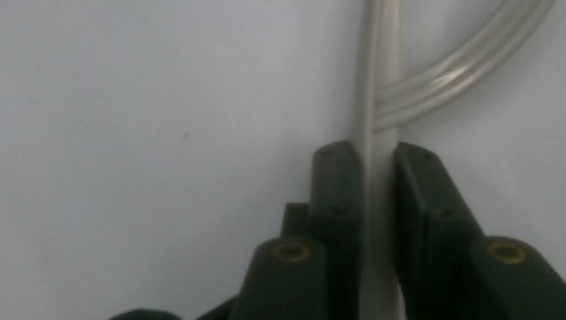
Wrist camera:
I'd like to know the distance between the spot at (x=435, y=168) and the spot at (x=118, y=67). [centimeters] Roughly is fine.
8 cm
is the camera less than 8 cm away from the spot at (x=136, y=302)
No
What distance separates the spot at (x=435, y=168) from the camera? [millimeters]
83 mm
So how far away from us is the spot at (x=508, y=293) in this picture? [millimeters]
56 mm
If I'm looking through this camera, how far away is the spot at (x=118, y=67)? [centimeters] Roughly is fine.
12 cm
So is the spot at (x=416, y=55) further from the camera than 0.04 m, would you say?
Yes
